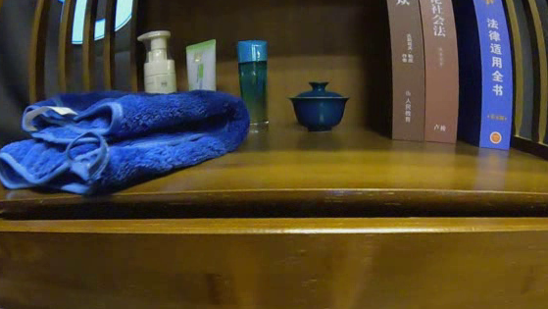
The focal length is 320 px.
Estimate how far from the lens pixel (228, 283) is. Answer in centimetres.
12.3
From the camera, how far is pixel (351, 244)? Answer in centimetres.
11.5
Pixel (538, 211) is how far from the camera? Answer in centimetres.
13.5
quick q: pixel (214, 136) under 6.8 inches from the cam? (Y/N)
N.
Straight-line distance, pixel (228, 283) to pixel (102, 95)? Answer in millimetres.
278
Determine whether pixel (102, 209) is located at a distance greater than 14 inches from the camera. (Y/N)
N.
